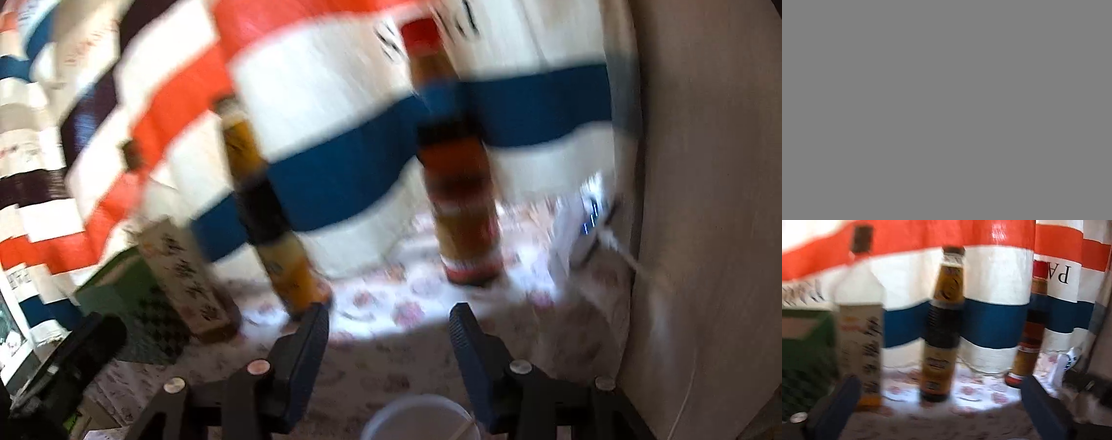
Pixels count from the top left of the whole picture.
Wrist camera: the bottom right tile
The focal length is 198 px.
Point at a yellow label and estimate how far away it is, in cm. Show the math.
Position in the image: (938, 365)
Edges: (922, 368), (953, 372)
Span in pixels = sqrt((953 - 922)^2 + (372 - 368)^2) = 31 px
Real span ≈ 4.9 cm
Depth = focal length * real span / span in pixels = 198 * 4.9 / 31 = 31.3 cm
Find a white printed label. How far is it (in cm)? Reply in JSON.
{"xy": [862, 330], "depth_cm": 22.8}
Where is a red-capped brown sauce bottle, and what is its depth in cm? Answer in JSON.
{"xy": [1030, 330], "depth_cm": 34.5}
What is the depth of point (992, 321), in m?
0.264
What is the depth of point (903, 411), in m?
0.274
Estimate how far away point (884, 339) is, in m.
0.295
